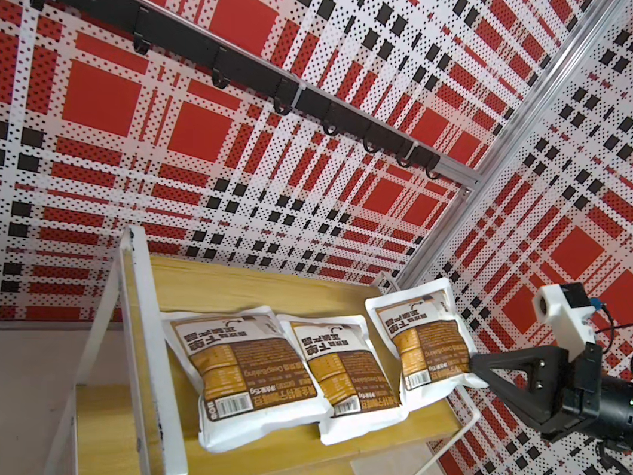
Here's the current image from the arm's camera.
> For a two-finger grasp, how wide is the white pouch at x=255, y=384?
0.074 metres
